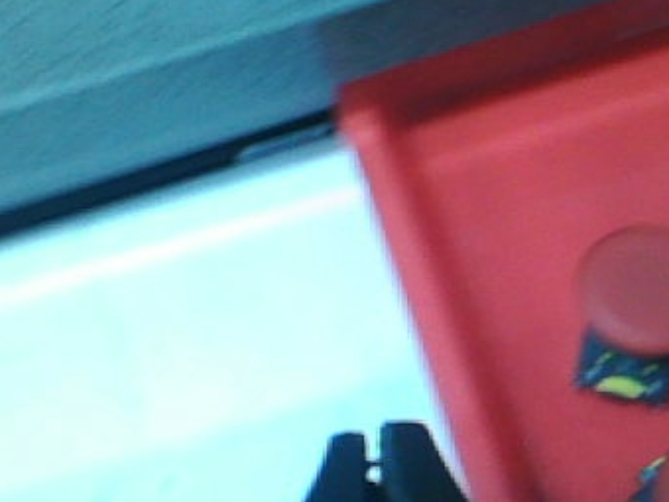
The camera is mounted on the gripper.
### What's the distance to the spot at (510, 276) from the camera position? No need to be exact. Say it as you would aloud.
thirty-five centimetres

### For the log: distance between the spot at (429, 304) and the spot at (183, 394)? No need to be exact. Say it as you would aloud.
ten centimetres

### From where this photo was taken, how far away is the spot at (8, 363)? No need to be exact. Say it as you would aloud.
thirty-eight centimetres

